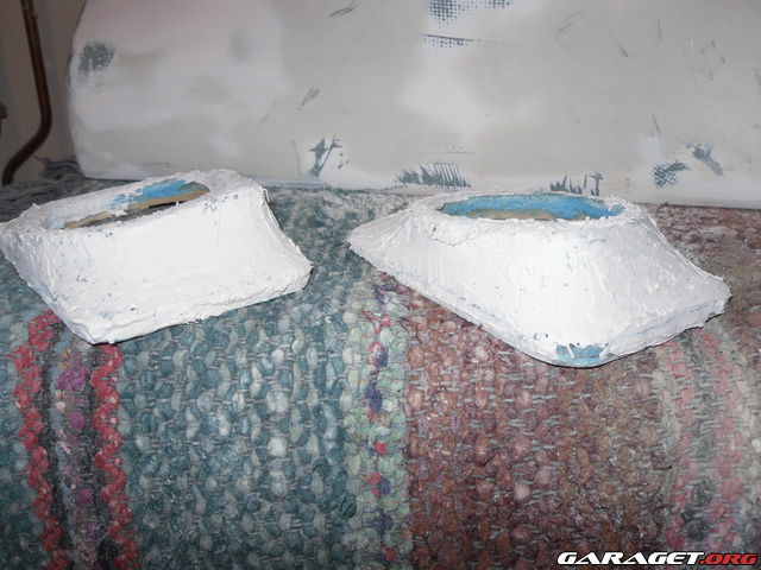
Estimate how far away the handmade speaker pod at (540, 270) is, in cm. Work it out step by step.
Endpoints: (395, 277), (723, 280)
Actual span ≈ 25.0 cm
Span in the image = sqrt((723 - 395)^2 + (280 - 277)^2) = 328 px
Focal length ≈ 770 px
Distance = focal length * actual span / span in the image = 770 * 25.0 / 328 = 58.7 cm
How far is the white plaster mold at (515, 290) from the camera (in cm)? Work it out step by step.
Endpoints: (395, 278), (724, 280)
Actual span ≈ 25.0 cm
Span in the image = sqrt((724 - 395)^2 + (280 - 278)^2) = 329 px
Distance = focal length * actual span / span in the image = 770 * 25.0 / 329 = 58.5 cm
